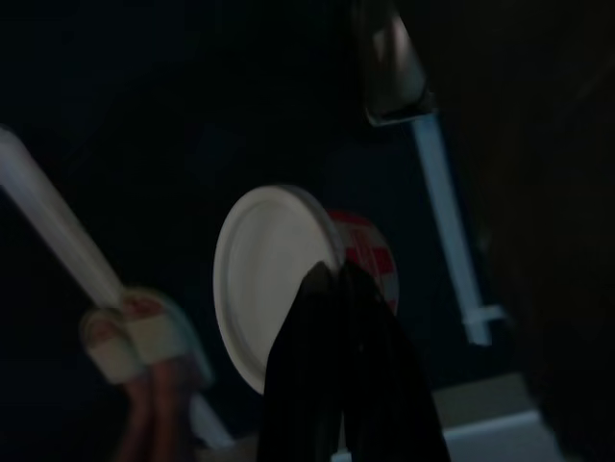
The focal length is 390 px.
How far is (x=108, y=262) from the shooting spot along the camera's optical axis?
565 millimetres

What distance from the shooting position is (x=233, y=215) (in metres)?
0.152

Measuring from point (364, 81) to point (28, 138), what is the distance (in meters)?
0.434

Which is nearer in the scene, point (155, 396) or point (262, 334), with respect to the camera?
point (262, 334)

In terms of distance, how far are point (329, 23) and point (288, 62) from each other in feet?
0.194

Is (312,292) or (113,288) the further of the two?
(113,288)

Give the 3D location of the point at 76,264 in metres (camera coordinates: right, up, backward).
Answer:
(-0.347, -0.048, -0.572)

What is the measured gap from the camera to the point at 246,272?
156mm

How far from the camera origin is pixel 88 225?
54.4 centimetres

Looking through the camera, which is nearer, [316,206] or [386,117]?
[316,206]

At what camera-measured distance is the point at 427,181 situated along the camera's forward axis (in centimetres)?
47.8

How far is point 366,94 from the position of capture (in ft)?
1.456

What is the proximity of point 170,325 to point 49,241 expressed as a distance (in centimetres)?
21.2

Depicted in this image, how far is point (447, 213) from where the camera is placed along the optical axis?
49.3 cm

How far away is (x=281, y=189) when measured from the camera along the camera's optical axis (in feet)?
0.418

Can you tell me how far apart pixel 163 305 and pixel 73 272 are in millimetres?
144

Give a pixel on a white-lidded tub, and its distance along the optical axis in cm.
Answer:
[274, 279], 14.5 cm

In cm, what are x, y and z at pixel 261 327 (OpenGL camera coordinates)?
(-1.9, -3.8, -15.2)
